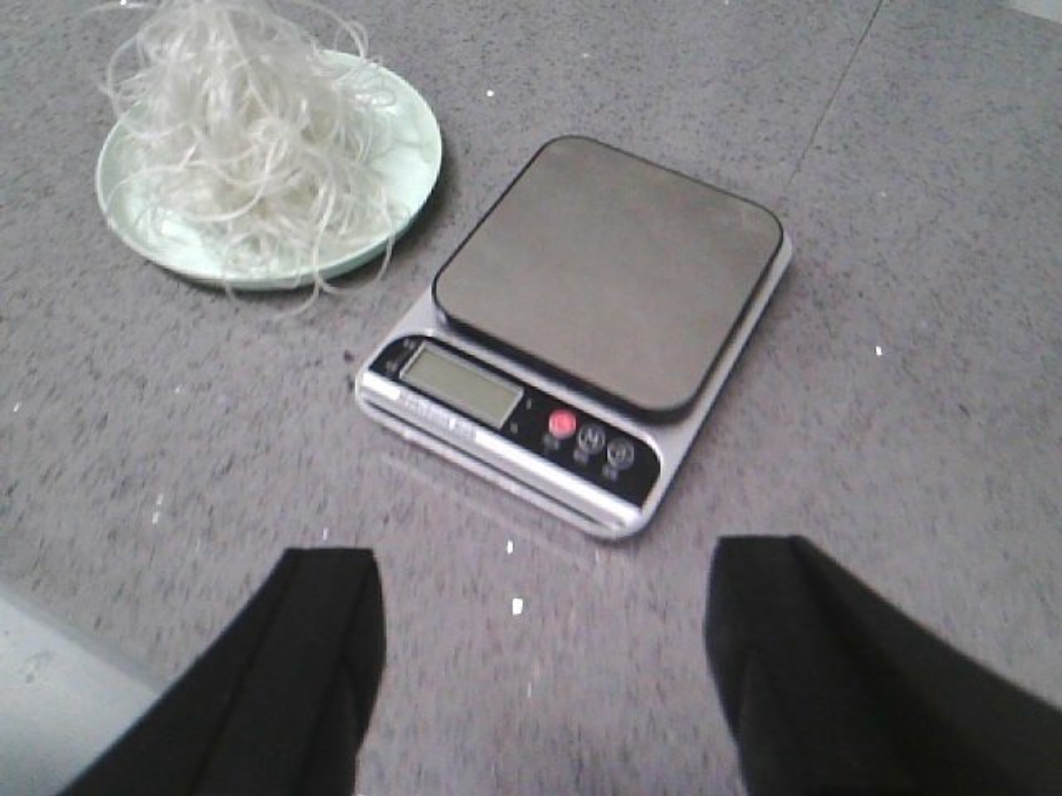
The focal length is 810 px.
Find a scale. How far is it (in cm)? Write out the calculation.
Pixel: (561, 360)
Edges: (456, 254), (718, 394)
Size in pixels = √((718 − 456)² + (394 − 254)²) = 297 px
Physical size ≈ 14.0 cm
Depth = focal length × physical size ÷ size in pixels = 810 × 14.0 ÷ 297 = 38.2 cm
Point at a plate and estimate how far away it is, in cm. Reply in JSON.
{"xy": [407, 166], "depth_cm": 46.7}
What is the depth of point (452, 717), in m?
0.31
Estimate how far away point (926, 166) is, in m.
0.49
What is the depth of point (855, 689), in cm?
8.2
